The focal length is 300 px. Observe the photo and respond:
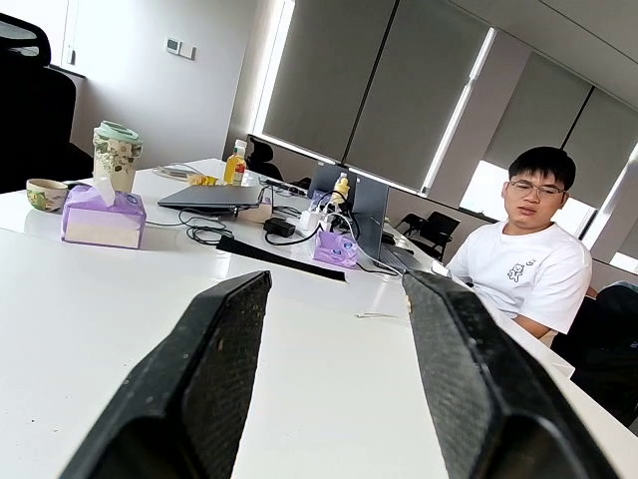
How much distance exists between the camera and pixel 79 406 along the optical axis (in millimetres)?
231

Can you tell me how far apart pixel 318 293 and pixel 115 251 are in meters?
0.335

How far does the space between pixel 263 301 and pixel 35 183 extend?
0.627 metres

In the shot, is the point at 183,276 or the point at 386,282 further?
the point at 386,282

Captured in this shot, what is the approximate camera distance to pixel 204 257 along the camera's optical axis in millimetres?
550

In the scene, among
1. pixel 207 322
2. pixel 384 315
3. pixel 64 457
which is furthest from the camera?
pixel 384 315

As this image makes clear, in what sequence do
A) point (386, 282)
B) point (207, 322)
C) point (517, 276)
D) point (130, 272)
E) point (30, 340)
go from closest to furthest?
1. point (207, 322)
2. point (30, 340)
3. point (130, 272)
4. point (386, 282)
5. point (517, 276)

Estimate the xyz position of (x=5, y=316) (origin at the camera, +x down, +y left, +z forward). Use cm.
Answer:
(5.5, 30.7, 28.3)

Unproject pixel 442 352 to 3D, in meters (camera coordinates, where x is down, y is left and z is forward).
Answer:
(0.022, -0.026, 0.070)

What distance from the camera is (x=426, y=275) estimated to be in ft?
0.294

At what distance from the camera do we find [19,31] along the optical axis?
3.512ft

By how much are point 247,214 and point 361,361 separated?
60.0cm

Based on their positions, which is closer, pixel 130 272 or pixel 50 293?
pixel 50 293

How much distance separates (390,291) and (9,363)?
62.2 cm

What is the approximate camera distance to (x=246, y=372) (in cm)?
7.9

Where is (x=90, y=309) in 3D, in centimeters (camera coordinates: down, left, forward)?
(5.5, 26.1, 33.1)

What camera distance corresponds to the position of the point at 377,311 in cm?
58.1

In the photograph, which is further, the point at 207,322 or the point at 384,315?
the point at 384,315

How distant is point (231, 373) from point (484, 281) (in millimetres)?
1193

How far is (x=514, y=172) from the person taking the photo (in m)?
1.001

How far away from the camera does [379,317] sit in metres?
0.560

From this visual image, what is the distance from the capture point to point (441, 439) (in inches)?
2.83

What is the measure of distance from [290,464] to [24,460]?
17.5 centimetres
